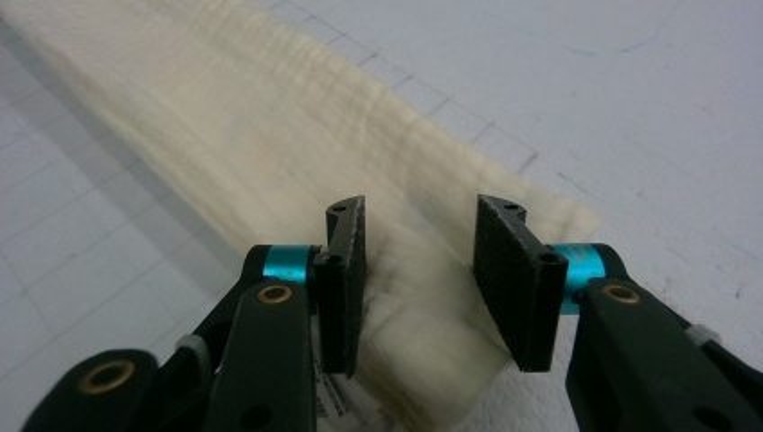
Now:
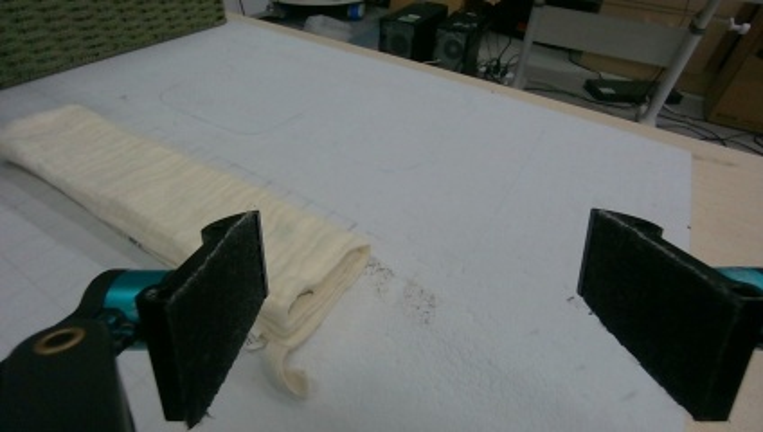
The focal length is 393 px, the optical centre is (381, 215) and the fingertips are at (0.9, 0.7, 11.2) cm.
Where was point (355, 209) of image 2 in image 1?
[532, 124]
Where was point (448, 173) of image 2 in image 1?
[700, 69]
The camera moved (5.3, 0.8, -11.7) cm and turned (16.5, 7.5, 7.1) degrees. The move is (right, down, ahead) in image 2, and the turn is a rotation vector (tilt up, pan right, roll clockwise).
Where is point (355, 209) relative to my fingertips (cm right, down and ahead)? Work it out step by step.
Match in image 1: (532, 124)
Lens distortion: small
With the camera's turn undone = (532, 124) rotated by (-16.5, -7.5, -7.1) degrees = (467, 226)
Shift in x = 467 - 355 = 112 px
Pixels from centre = 467 - 381 = 86 px
Depth = (focal length × move right - pixels from centre × move ahead) / shift = (393 × 5.3 - 86 × (-11.7)) / 112 = (2082.9 - (-1006.2)) / 112 = 3089.1 / 112 = 27.6 cm
Right of the camera = (x - centre x) × depth / focal length = (355 - 381) × 27.6 / 393 = -1.8 cm
Down from the camera = (y - centre y) × depth / focal length = (209 - 215) × 27.6 / 393 = -0.4 cm
From the fingertips = (right, down, depth) - fingertips = (-1.8, -0.4, 27.6) - (0.9, 0.7, 11.2) = (-2.7, -1.1, 16.4) cm
Between the fingers? no
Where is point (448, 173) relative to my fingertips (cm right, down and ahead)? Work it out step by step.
Match in image 1: (700, 69)
Lens distortion: small
With the camera's turn undone = (700, 69) rotated by (-16.5, -7.5, -7.1) degrees = (594, 166)
Shift in x = 594 - 448 = 146 px
Pixels from centre = 594 - 381 = 213 px
Depth = (focal length × move right - pixels from centre × move ahead) / shift = (393 × 5.3 - 213 × (-11.7)) / 146 = (2082.9 - (-2492.1)) / 146 = 4575 / 146 = 31.3 cm
Right of the camera = (x - centre x) × depth / focal length = (448 - 381) × 31.3 / 393 = 5.3 cm
Down from the camera = (y - centre y) × depth / focal length = (173 - 215) × 31.3 / 393 = -3.3 cm
From the fingertips = (right, down, depth) - fingertips = (5.3, -3.3, 31.3) - (0.9, 0.7, 11.2) = (4.4, -4.0, 20.1) cm
Between the fingers? no
